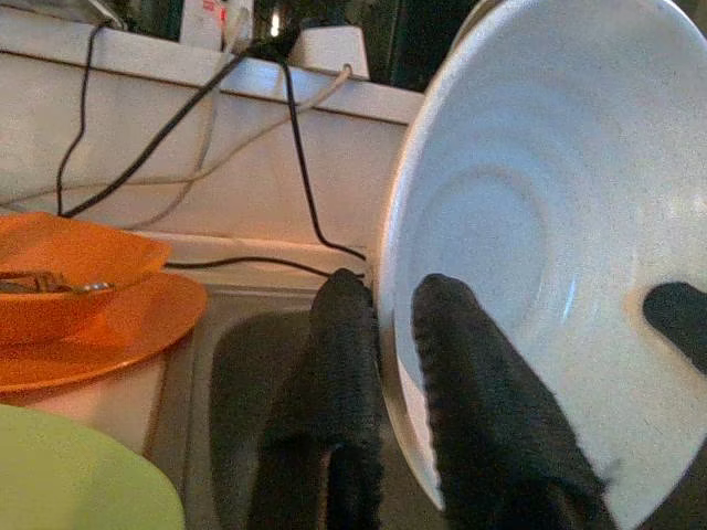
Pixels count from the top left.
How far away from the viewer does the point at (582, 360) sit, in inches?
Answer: 7.0 in
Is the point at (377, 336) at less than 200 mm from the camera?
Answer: yes
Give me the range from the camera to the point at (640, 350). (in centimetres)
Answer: 17.5 cm
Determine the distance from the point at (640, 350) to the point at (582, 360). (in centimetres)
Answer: 2.2 cm
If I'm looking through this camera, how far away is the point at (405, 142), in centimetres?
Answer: 8.6 cm
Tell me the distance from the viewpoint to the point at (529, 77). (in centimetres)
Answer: 13.7 cm
